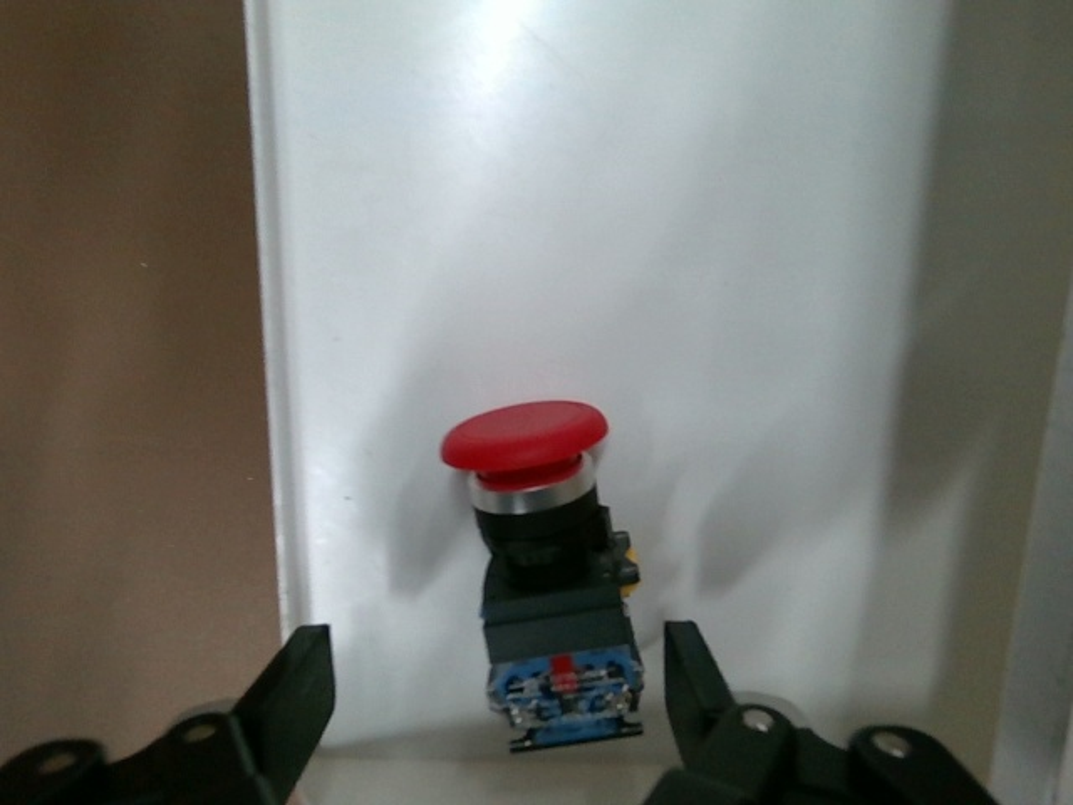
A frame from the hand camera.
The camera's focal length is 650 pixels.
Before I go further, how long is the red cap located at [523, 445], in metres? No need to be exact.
I make the red cap located at [523, 445] about 0.06 metres.
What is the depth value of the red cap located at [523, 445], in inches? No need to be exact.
That's 8 inches.
